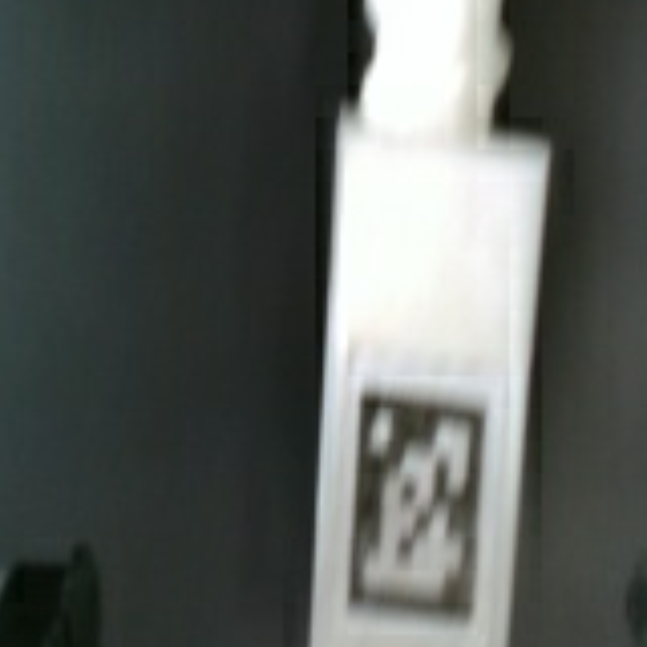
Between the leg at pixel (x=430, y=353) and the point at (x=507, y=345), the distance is 0.012m.
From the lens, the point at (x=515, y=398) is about 0.099m away.
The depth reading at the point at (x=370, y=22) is 0.120m.
